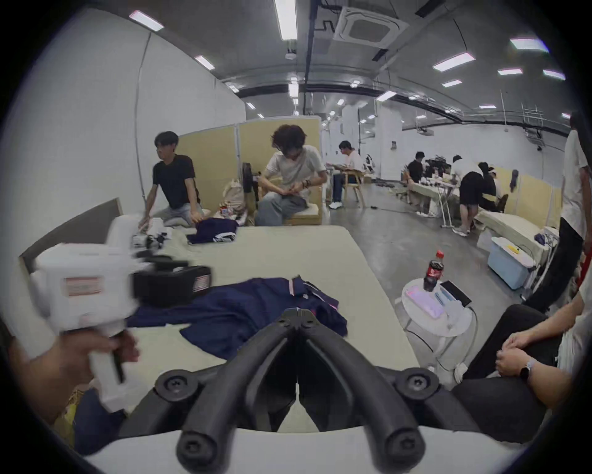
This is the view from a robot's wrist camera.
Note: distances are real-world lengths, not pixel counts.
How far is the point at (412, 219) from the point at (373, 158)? Roughly 490.8cm in a straight line.
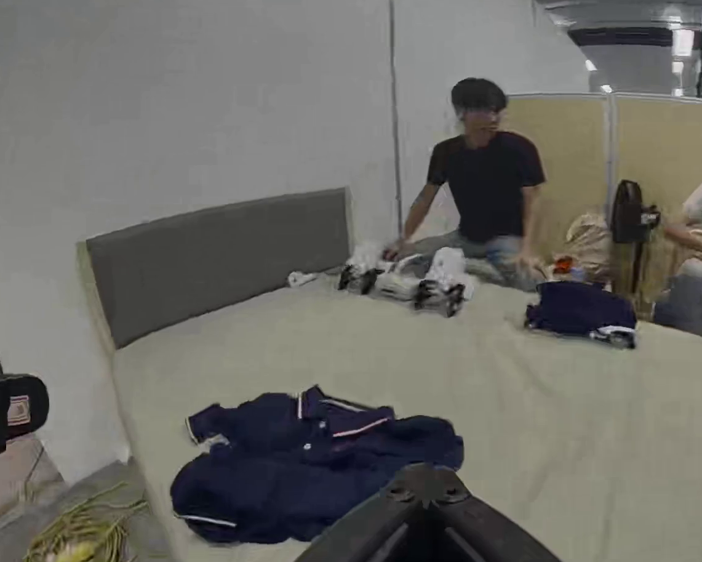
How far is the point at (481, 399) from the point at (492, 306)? Roughly 50.9cm in a straight line.
